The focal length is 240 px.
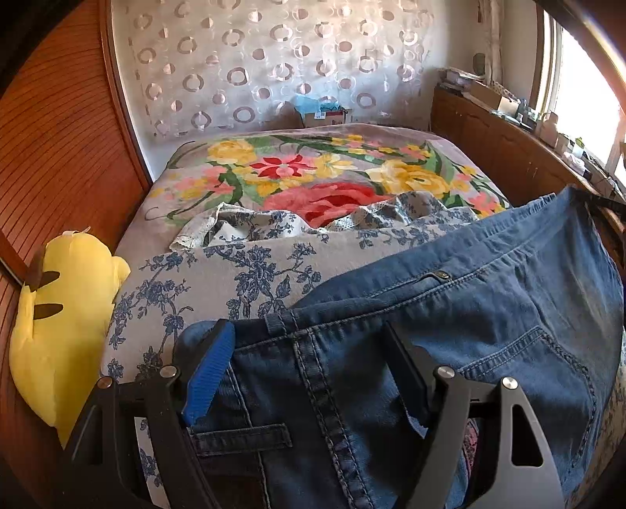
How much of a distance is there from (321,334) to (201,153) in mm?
1011

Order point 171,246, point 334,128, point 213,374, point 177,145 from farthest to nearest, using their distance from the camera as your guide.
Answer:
point 177,145, point 334,128, point 171,246, point 213,374

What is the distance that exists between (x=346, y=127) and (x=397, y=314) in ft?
3.774

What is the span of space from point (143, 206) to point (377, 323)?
79.8cm

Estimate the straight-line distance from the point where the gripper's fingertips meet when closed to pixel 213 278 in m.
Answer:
0.092

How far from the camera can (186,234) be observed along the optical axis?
490 millimetres

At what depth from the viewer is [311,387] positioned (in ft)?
0.316

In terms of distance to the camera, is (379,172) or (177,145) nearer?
(379,172)

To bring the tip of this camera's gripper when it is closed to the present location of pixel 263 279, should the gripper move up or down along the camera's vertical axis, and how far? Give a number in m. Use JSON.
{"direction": "up", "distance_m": 0.023}

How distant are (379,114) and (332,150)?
108.9 cm

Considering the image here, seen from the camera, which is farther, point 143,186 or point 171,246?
point 143,186

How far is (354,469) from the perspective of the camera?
0.074m

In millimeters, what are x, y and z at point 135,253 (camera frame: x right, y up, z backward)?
(-418, 26, -479)

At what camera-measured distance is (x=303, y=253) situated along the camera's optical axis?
0.193m

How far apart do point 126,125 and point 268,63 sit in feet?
3.597

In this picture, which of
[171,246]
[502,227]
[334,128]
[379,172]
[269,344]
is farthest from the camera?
[334,128]

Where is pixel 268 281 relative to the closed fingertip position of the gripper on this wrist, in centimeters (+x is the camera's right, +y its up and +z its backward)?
(-2.9, 2.2, -4.6)

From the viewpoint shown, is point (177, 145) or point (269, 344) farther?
point (177, 145)

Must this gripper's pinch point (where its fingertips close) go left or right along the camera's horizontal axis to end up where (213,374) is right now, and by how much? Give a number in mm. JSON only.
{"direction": "left", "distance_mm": 36}

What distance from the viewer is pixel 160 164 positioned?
1593 mm

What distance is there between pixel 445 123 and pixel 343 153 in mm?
1313

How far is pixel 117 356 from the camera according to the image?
0.133 m

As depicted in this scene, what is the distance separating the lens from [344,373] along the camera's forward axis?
10.0cm

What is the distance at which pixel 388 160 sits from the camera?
33.97 inches

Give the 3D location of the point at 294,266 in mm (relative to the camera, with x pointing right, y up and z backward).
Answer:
(-10, -2, -185)

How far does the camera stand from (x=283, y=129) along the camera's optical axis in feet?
5.262

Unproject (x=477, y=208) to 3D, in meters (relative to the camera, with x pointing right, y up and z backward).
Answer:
(0.583, 0.192, -0.670)
